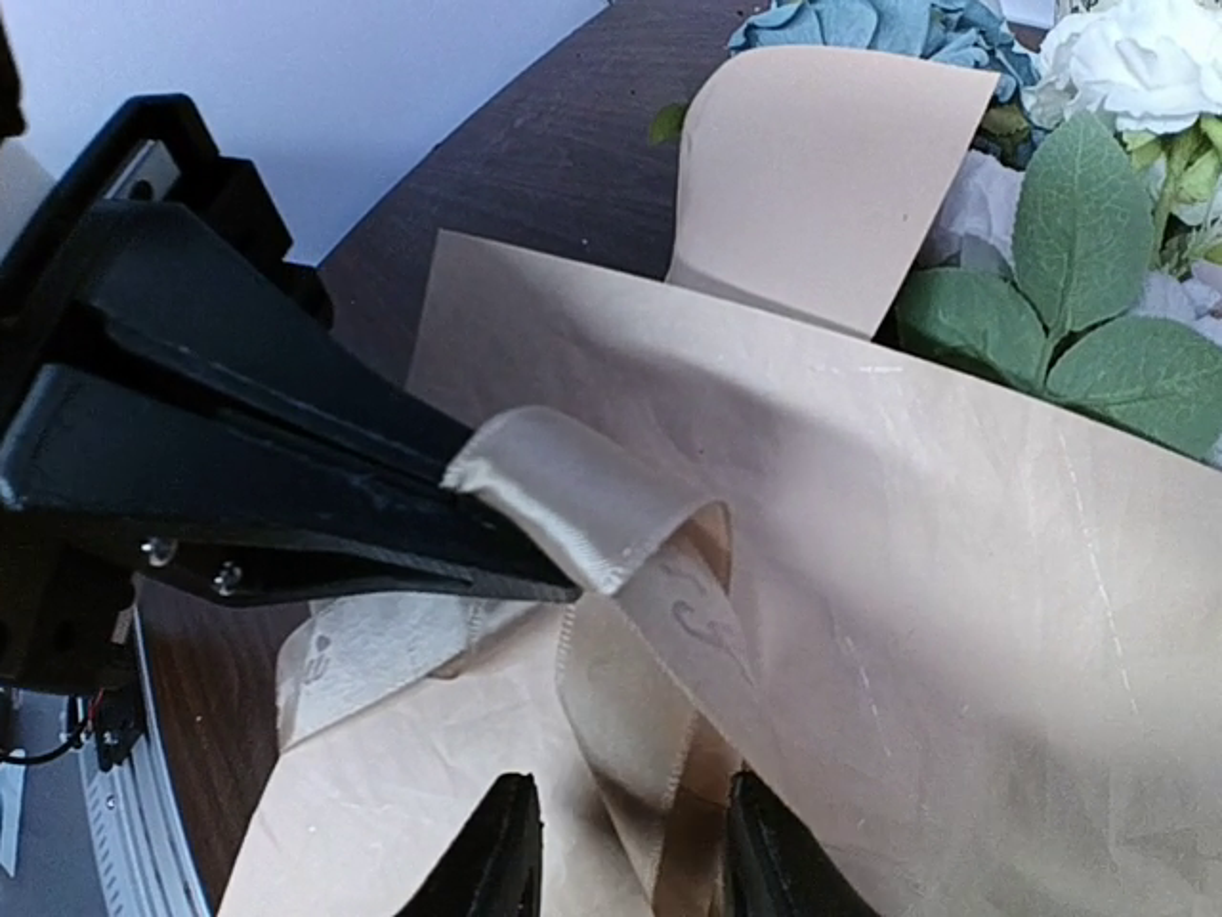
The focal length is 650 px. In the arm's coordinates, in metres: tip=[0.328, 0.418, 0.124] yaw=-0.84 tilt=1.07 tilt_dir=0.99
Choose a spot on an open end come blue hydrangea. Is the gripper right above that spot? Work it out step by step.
Open end come blue hydrangea: pixel (858, 29)
Where the gripper would land: (632, 801)
Error right in the image ≈ 0.092 m
Error up in the image ≈ 0.217 m
Image right, in the arm's axes = (cos(yaw), sin(yaw)) = (cos(-0.84), sin(-0.84)) = (0.667, -0.745)
Image up, in the arm's axes = (-sin(yaw), cos(yaw)) = (0.745, 0.667)
Move = error right × image right + error up × image up = 0.092 × (0.667, -0.745) + 0.217 × (0.745, 0.667) = (0.223, 0.076) m
New position = tip + move = (0.328, 0.418) + (0.223, 0.076) = (0.551, 0.494) m
Distance to move = √(0.223² + 0.076²) = 0.236 m
Lined up (within 0.02 m)? 0.236 ≥ 0.02, so no
